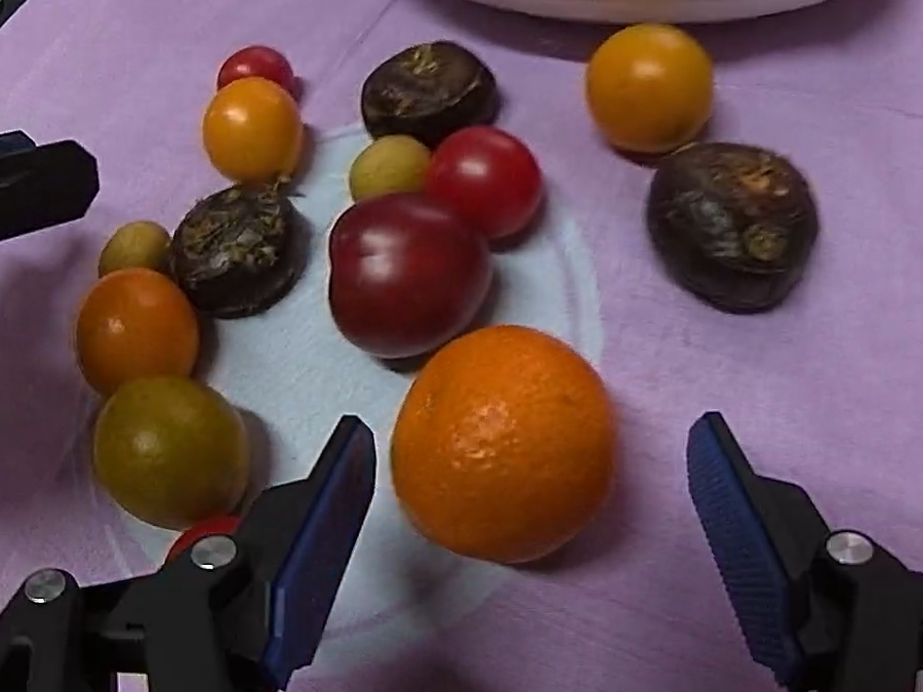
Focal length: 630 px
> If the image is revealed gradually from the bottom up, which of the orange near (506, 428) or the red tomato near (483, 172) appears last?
the red tomato
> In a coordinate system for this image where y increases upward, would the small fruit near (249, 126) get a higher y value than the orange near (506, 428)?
yes
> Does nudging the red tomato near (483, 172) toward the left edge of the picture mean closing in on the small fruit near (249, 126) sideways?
yes
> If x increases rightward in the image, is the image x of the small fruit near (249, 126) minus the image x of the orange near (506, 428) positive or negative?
negative
